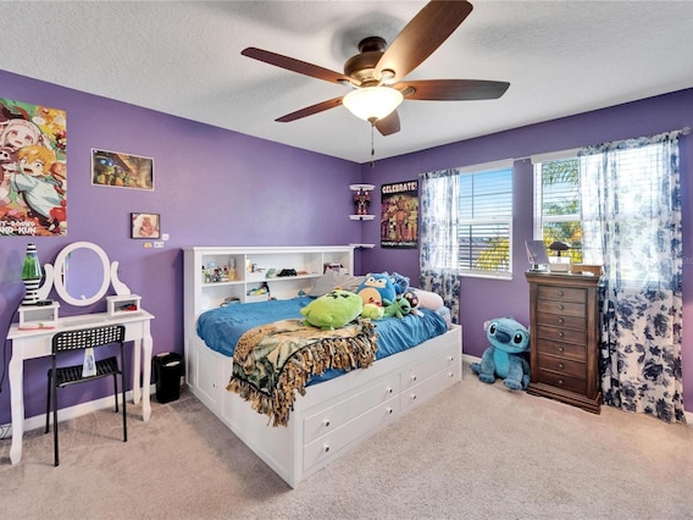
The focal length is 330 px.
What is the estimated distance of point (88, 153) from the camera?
259 cm

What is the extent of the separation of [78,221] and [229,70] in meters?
1.71

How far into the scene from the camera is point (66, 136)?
8.15ft

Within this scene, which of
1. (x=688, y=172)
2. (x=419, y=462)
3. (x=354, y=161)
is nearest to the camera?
(x=419, y=462)

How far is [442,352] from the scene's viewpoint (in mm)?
3108

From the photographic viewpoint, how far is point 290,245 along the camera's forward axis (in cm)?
408

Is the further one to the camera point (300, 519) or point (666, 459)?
point (666, 459)

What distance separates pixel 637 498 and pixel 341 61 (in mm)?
3055

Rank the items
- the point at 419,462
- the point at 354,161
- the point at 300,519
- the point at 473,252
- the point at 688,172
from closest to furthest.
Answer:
1. the point at 300,519
2. the point at 419,462
3. the point at 688,172
4. the point at 473,252
5. the point at 354,161

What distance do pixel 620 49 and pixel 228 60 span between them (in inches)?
96.5

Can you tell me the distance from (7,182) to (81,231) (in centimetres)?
53

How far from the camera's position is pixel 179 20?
1.74 meters

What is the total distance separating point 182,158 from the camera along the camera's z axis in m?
3.12

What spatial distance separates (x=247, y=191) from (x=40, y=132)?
5.67ft

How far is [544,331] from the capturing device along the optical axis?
304cm

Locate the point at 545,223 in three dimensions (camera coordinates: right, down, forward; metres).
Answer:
(1.99, -0.36, 3.37)

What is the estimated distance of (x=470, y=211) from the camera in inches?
154

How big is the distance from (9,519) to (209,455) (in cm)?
94

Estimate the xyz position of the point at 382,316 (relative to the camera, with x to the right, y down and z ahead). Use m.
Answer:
(0.30, 0.48, 2.79)

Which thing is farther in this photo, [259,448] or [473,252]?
[473,252]

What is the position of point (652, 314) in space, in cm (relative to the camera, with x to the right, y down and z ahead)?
(246, 44, 275)

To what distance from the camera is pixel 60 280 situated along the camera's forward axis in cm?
245

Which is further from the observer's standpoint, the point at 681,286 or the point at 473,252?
the point at 473,252
